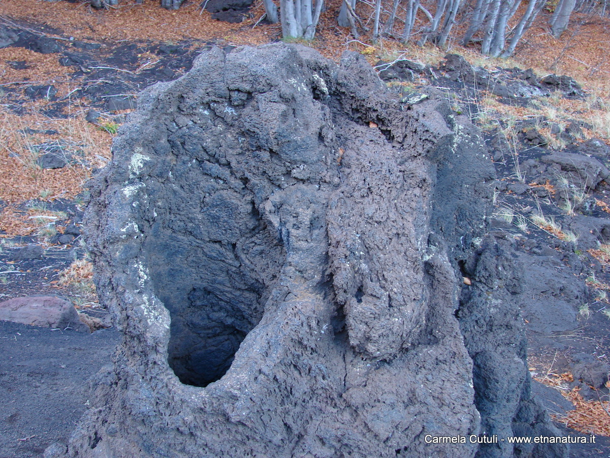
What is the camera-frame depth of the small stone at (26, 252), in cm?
533.6
